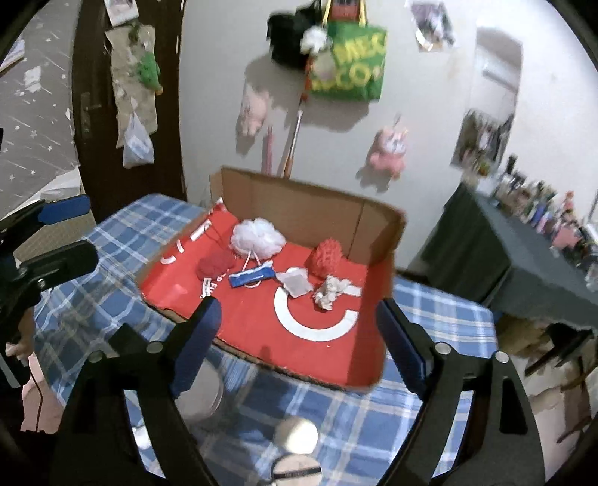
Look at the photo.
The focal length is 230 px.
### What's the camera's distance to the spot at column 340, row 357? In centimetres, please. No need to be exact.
29 centimeters

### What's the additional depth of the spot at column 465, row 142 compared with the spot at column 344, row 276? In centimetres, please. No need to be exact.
45 centimeters

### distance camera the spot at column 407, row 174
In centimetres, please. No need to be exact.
109 centimeters

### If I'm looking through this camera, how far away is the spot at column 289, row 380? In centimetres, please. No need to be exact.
25 centimeters

